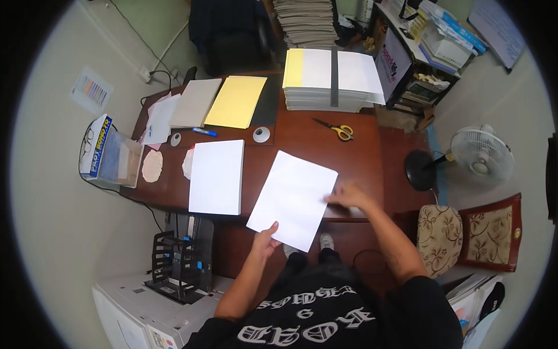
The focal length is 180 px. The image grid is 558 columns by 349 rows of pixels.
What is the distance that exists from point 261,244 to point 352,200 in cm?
28.7

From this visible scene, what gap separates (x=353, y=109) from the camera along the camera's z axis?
61.7 cm

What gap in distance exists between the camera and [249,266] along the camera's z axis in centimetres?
44.5

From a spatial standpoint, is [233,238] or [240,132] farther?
[233,238]

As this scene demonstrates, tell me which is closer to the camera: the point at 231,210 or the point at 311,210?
the point at 311,210

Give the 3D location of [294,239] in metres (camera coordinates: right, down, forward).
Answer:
(0.049, 0.201, 0.532)

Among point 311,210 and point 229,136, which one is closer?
point 311,210

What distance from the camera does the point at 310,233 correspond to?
530 mm

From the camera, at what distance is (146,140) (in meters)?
0.795

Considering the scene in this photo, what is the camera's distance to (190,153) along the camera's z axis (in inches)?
28.01

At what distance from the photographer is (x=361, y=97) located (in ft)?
1.715

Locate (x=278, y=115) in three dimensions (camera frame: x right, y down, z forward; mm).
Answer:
(-2, -237, 703)

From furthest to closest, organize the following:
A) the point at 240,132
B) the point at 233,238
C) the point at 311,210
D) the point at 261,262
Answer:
the point at 233,238, the point at 240,132, the point at 311,210, the point at 261,262

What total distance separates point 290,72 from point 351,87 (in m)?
0.220

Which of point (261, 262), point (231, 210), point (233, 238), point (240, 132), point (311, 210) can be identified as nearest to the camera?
point (261, 262)

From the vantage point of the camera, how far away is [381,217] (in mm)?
358

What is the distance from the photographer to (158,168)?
0.739m

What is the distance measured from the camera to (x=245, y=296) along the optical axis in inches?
14.31

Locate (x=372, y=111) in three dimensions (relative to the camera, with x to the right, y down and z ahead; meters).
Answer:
(0.389, -0.268, 0.651)

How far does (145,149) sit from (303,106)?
853mm

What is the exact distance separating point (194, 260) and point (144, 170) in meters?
0.618

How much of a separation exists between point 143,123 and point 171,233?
0.724 metres

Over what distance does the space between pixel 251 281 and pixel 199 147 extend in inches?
21.02
